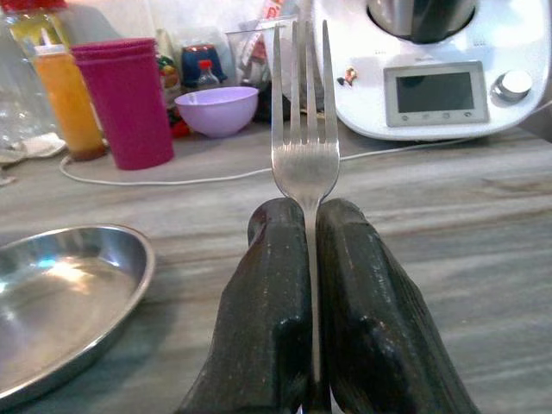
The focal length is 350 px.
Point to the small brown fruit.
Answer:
I can't answer that: there isn't a small brown fruit in the photo.
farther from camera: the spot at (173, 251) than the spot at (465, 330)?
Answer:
yes
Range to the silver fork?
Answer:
The depth is 12.3 centimeters.
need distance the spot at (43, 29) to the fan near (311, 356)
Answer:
I'd need a view that shows the fan, and this one doesn't.
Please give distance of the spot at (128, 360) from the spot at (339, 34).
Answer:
Around 46.0 centimeters, point to point.
